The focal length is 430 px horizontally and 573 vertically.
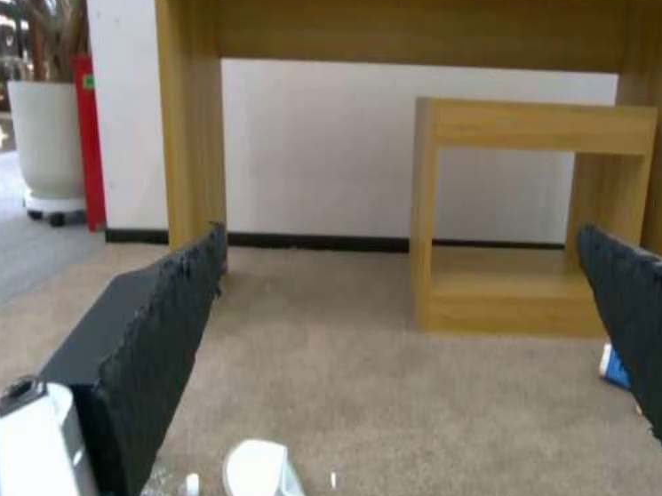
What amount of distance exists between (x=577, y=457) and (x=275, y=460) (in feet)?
1.77

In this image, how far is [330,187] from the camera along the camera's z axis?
5.509ft

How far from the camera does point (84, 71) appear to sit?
5.870 feet

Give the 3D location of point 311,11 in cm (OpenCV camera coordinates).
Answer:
(-6.0, -55.2, 130.7)

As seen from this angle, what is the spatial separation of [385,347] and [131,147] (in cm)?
121.2

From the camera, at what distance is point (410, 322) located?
118.2 centimetres

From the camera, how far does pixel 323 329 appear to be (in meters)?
1.16

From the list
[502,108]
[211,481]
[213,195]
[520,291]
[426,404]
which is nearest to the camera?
[211,481]

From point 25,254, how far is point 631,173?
2.04m

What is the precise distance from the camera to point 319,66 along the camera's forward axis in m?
1.61

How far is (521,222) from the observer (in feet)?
5.29

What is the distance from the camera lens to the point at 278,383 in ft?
3.09

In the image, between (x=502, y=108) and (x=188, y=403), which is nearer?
(x=188, y=403)

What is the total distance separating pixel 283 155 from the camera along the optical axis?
1.68m

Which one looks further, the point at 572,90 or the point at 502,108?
the point at 572,90

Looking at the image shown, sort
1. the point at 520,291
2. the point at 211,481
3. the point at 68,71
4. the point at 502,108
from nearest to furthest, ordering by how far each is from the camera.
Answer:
the point at 211,481 < the point at 502,108 < the point at 520,291 < the point at 68,71

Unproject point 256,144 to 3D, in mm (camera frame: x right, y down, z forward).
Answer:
(-291, -305, 1678)

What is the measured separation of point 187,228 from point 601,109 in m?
1.10

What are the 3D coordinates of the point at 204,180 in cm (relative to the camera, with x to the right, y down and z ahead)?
(-37.0, -14.9, 127.3)

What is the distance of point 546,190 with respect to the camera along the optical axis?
1.59 meters

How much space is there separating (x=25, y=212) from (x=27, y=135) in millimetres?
429

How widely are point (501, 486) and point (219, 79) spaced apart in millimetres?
1171

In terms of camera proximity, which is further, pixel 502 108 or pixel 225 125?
pixel 225 125
